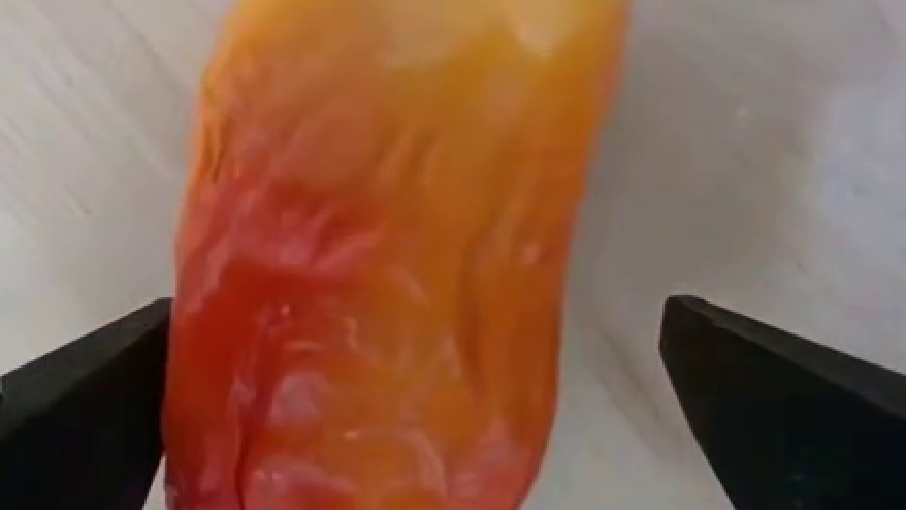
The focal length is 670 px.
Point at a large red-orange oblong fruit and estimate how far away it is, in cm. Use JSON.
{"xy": [386, 228], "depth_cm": 7.4}
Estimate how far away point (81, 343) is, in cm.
8.7
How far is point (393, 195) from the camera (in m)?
0.073
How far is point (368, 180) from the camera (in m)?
0.073
